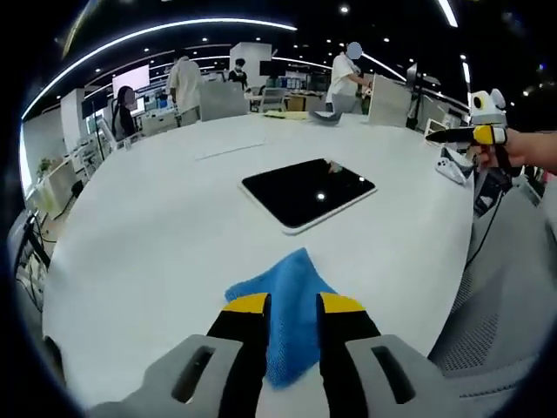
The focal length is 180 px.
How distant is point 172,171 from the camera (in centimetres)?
38.4

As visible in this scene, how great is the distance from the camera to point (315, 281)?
0.178 metres

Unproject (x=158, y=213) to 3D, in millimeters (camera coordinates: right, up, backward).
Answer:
(-224, -1, -261)

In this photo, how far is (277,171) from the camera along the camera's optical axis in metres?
0.371

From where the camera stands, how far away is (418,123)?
1.535 metres

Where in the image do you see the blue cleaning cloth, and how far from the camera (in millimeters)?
(285, 300), 147 millimeters

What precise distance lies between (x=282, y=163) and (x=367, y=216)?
0.233 meters

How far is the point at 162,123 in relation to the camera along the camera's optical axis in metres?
1.827

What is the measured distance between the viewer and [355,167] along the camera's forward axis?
42.8 centimetres

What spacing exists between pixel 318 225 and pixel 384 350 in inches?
8.31

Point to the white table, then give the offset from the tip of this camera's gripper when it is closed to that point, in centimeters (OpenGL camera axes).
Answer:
(148, 235), offset (-21.2, 1.6, -9.6)

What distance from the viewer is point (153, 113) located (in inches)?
77.64

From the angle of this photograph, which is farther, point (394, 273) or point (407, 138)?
point (407, 138)

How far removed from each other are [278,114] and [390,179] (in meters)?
0.785

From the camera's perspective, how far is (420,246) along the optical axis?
228mm

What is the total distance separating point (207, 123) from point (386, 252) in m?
1.011

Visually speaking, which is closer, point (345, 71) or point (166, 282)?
point (166, 282)

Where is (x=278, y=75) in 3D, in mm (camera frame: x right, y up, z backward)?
(-223, 3232, -3437)

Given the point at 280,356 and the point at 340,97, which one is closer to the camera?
the point at 280,356
